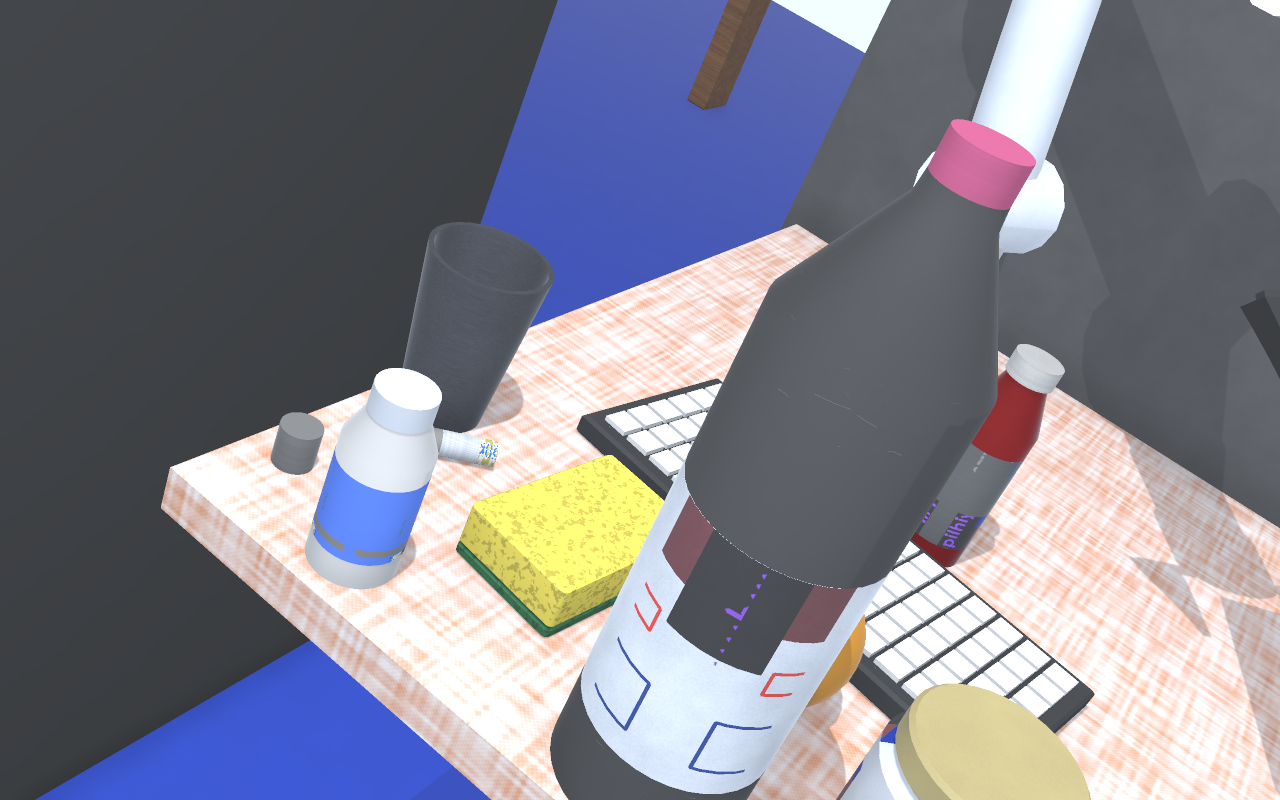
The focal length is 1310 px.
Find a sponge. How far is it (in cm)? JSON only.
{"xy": [561, 541], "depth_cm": 63.1}
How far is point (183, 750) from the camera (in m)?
1.451
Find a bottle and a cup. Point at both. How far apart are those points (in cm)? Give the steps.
Bottle: at (991, 455), depth ≈ 75.3 cm
Cup: at (473, 315), depth ≈ 67.3 cm
Offset across the image ≈ 29.7 cm
Depth offset = 75.3 − 67.3 = 8.0 cm
Total distance = √(offset across the image² + depth offset²) = √(29.7² + 8.0²) = 30.8 cm
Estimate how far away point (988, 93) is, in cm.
86.1
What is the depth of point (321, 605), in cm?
59.2
